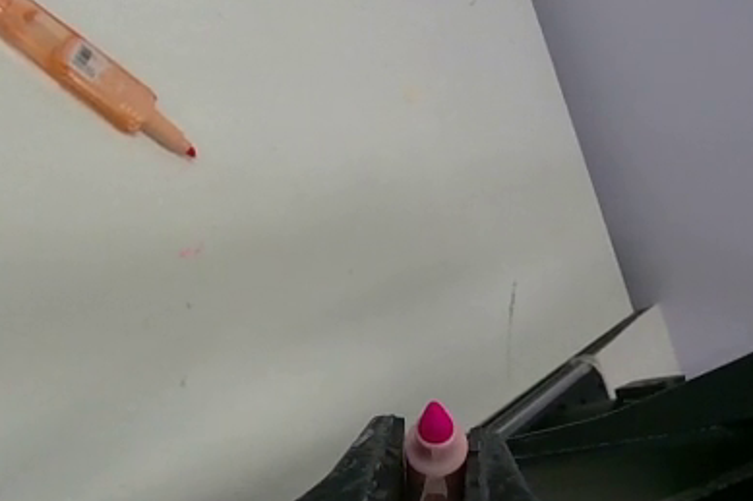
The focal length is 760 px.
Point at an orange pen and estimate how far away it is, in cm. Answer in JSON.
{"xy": [14, 18], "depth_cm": 33.6}
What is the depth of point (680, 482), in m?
0.17
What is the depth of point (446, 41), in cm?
63.5
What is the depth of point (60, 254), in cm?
34.3
